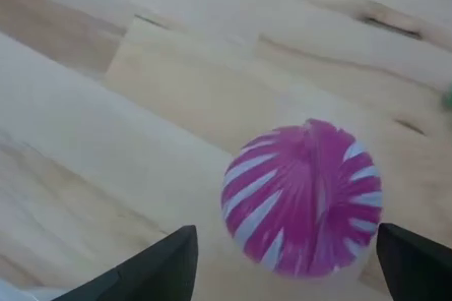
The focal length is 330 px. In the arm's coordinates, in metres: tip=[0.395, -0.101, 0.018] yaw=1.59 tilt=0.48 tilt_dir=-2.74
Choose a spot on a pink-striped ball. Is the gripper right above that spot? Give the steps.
Pink-striped ball: pixel (302, 198)
Spot straight below the gripper: (289, 236)
Offset right in the image ≈ 0.005 m
Offset up in the image ≈ 0.012 m
Image right, in the arm's axes = (cos(yaw), sin(yaw)) = (cos(1.59), sin(1.59)) = (-0.019, 1.000)
Image up, in the arm's axes = (-sin(yaw), cos(yaw)) = (-1.000, -0.019)
Move = offset right × image right + offset up × image up = 0.005 × (-0.019, 1.000) + 0.012 × (-1.000, -0.019) = (-0.012, 0.005) m
Target = tip + move = (0.395, -0.101) + (-0.012, 0.005) = (0.383, -0.096) m
Distance to move = √((-0.012)² + 0.005²) = 0.013 m
Lined up (within 0.02 m)? 0.013 < 0.02, so yes
